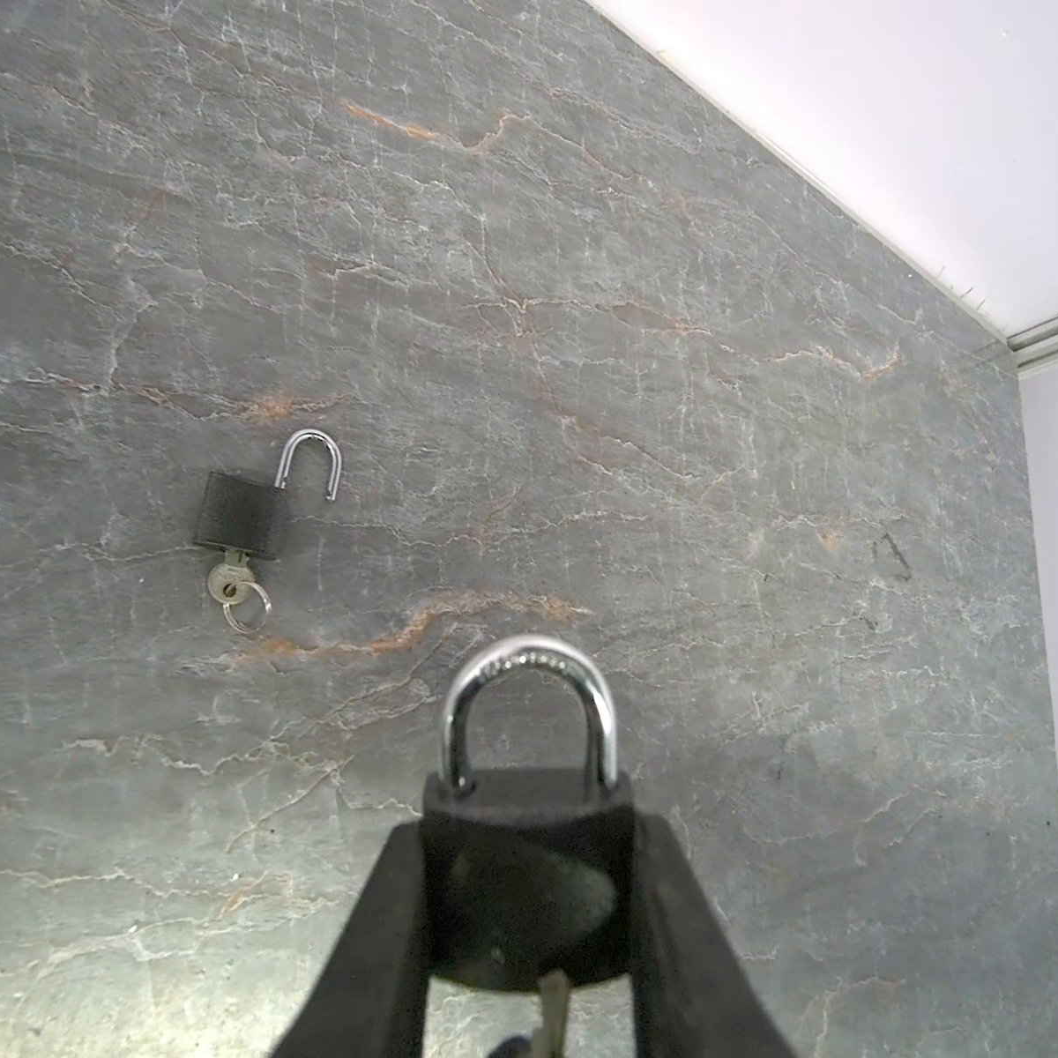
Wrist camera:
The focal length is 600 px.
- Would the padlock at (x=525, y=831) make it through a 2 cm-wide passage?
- no
